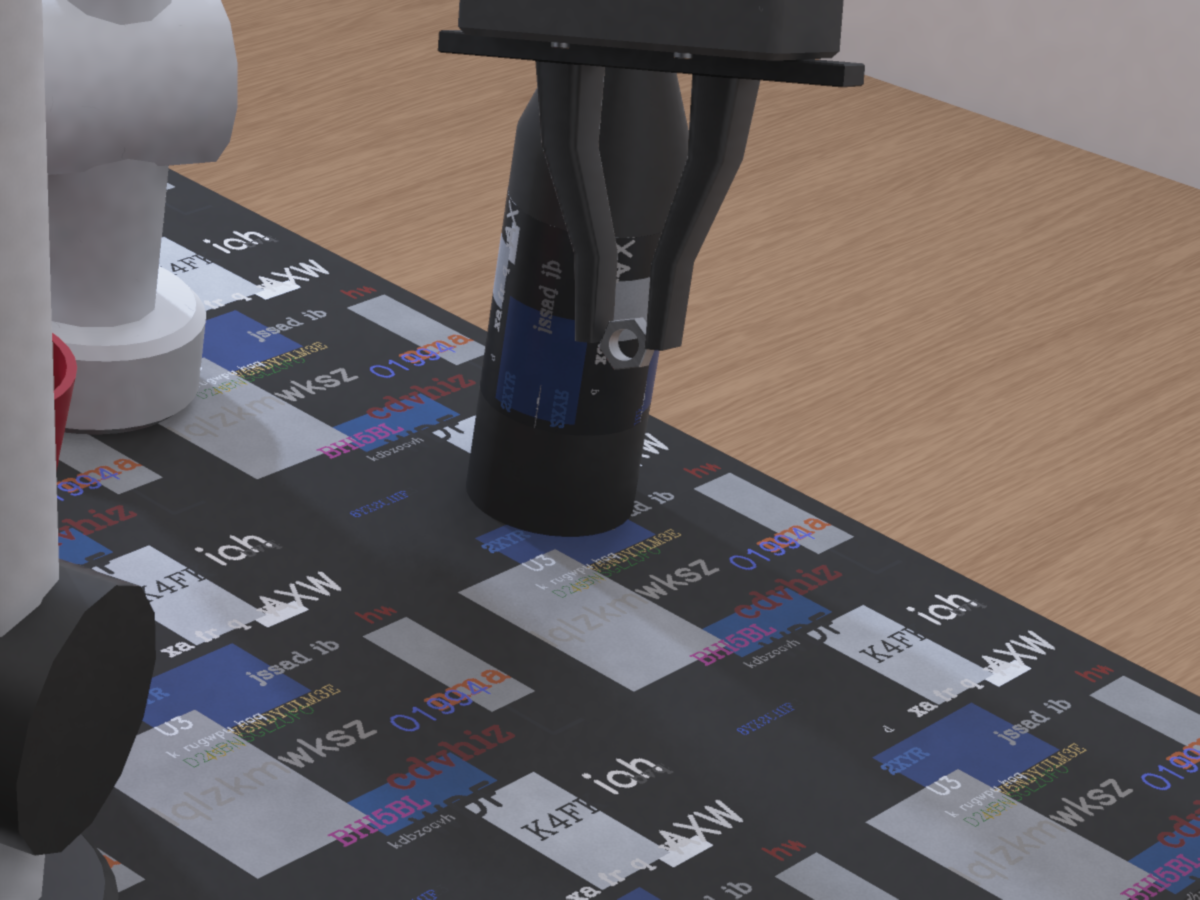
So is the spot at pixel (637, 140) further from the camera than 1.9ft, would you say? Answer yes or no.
yes
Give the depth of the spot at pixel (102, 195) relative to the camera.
4.3ft
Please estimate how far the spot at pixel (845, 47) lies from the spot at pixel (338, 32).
1.9ft
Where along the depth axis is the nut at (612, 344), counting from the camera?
3.4ft
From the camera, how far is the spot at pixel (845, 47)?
14.2ft
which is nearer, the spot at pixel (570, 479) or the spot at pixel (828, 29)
the spot at pixel (828, 29)
